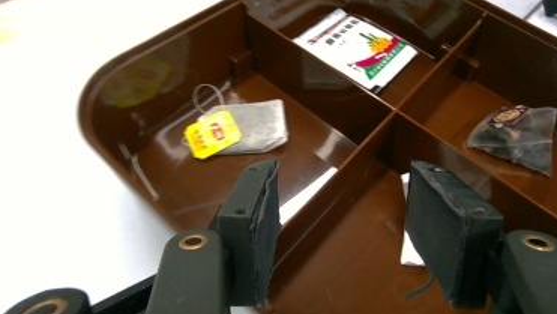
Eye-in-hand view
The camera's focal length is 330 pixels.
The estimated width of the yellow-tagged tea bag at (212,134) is 33 mm.
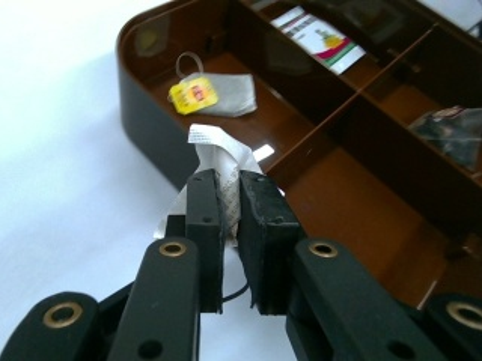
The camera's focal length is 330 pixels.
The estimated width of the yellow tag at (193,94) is 33 mm.
